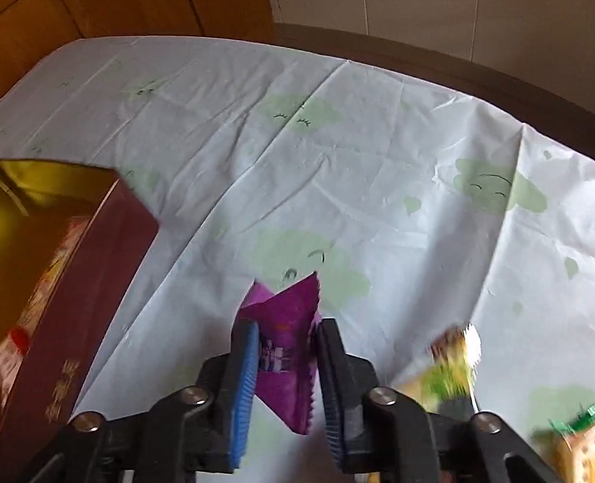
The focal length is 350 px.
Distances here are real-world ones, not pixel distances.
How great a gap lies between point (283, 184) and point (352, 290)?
8.4cm

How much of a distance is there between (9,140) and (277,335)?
1.736ft

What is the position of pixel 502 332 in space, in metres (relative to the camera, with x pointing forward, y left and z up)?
(0.155, -0.106, -0.047)

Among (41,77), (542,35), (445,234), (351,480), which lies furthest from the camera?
(542,35)

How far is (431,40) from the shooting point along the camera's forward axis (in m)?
0.983

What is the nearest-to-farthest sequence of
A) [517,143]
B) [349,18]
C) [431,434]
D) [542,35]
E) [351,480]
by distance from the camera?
[431,434], [351,480], [517,143], [542,35], [349,18]

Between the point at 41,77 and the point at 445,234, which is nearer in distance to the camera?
the point at 445,234

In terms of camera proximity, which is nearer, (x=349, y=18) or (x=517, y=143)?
(x=517, y=143)

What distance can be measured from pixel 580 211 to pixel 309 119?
0.682ft

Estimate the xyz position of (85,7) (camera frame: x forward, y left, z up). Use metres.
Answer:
(0.629, 0.542, 0.604)

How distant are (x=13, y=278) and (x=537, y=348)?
0.387 m

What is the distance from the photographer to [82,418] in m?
0.065

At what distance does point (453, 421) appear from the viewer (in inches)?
2.85

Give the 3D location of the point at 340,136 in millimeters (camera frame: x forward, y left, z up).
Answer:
(238, -31, 74)

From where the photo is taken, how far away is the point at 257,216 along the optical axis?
0.213 m

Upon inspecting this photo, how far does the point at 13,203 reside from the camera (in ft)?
0.952

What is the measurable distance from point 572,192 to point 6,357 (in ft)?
1.310

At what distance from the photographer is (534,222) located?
0.592 feet

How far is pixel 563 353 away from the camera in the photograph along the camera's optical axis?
0.141m

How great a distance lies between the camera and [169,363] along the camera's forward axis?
0.175 m

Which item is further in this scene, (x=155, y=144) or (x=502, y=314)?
(x=155, y=144)

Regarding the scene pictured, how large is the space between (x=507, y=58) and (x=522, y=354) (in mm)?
1107

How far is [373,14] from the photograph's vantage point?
3.359 feet
